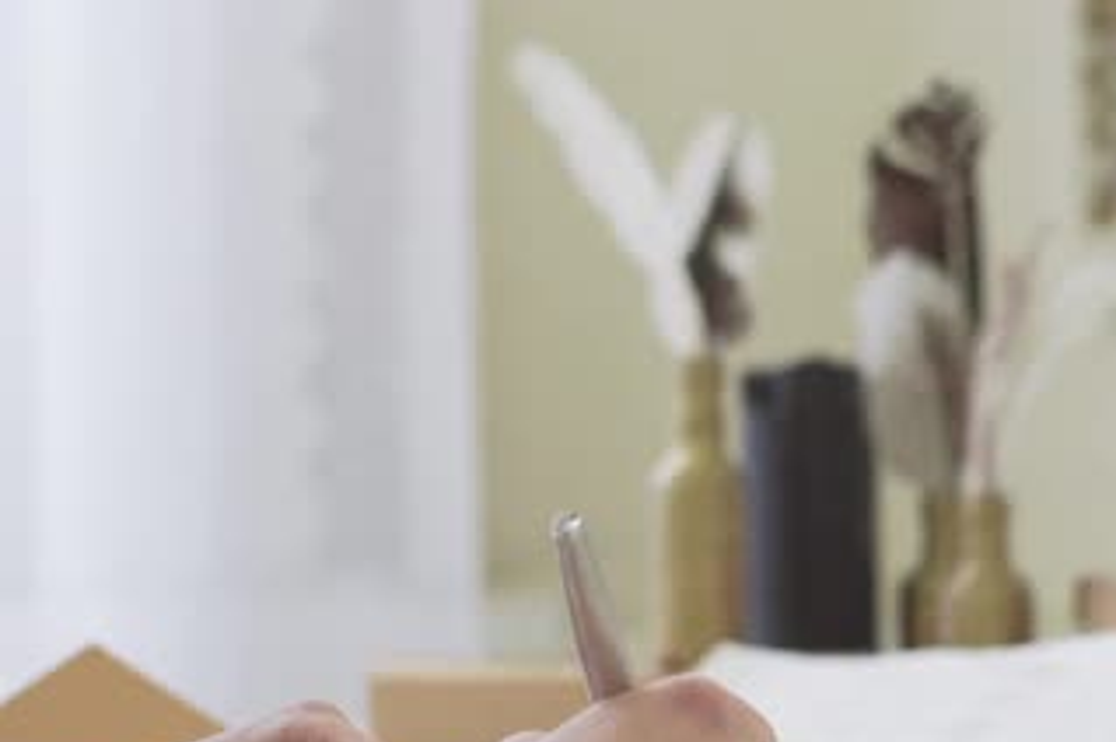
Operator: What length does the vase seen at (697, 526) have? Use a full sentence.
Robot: Taking its longest dimension, the vase seen at (697, 526) measures about 0.15 m.
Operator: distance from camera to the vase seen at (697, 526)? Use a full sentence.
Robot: Along the camera's viewing axis, the vase seen at (697, 526) is 1.99 m out.
